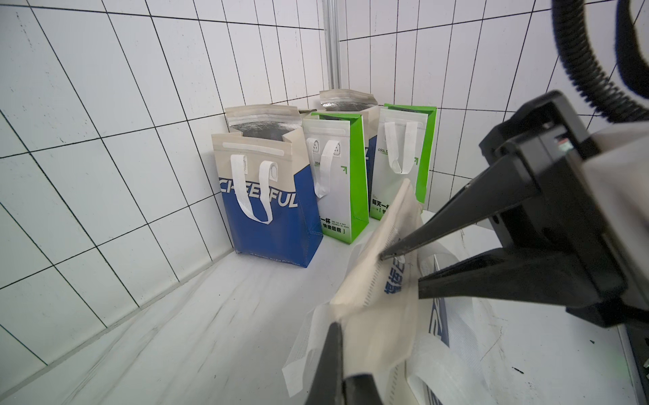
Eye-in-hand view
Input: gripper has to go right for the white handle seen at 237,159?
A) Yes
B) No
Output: B) No
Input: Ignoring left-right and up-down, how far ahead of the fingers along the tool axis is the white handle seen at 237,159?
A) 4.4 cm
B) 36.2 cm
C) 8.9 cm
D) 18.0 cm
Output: B) 36.2 cm
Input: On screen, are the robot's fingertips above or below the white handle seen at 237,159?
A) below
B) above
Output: A) below
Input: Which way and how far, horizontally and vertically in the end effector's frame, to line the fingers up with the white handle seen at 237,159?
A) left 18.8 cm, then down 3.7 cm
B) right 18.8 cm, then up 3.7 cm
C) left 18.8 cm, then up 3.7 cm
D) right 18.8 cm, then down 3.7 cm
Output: A) left 18.8 cm, then down 3.7 cm
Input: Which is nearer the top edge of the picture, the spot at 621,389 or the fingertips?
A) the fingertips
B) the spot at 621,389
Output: A) the fingertips
